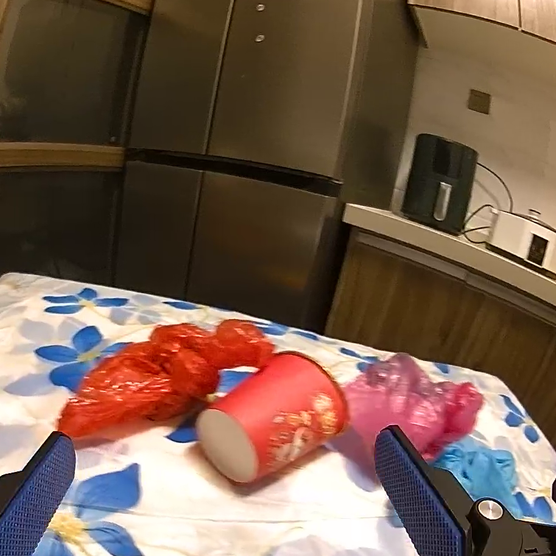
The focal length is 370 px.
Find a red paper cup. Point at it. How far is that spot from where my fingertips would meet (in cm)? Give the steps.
Where the fingertips would meet: pixel (224, 428), depth: about 13.1 cm
Red paper cup: pixel (291, 407), depth: about 21.9 cm
Forward = object depth - fingertip depth = 21.9 - 13.1 = 8.8 cm
Right of the fingertips: about 4.0 cm
Down from the fingertips: about 1.1 cm
Straight-line distance = sqrt(forward^2 + right^2 + down^2) = sqrt(8.8^2 + 4.0^2 + 1.1^2) = 9.7 cm
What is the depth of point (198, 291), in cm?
104.9
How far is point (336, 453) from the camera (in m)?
0.257
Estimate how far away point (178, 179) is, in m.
0.983
